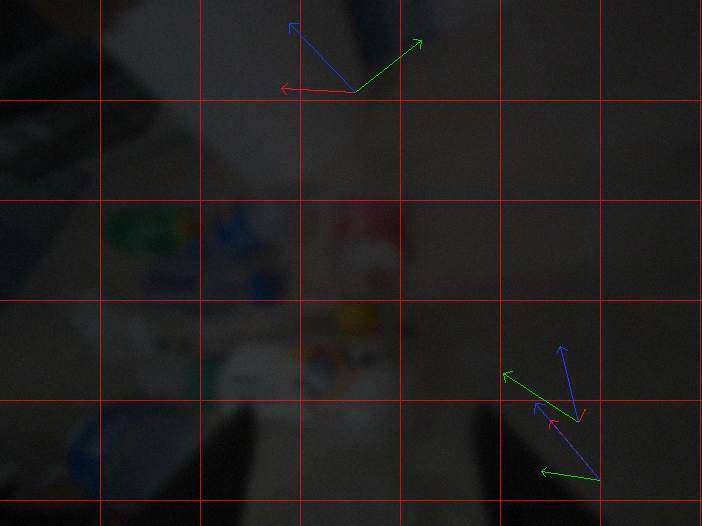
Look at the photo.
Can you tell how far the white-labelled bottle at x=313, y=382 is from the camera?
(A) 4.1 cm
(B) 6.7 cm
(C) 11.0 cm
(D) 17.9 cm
D
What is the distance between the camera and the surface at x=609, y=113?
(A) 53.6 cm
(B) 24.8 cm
B
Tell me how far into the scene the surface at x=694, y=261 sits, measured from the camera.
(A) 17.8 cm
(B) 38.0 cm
A
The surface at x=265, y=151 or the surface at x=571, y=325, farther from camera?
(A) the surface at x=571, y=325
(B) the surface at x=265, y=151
B
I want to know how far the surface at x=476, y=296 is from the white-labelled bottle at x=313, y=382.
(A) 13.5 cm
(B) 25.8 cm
A
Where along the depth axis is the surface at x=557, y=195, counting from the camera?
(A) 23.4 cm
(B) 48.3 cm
A
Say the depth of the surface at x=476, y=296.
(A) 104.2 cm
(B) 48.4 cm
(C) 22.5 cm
C
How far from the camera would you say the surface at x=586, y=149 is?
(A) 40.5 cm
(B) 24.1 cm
B
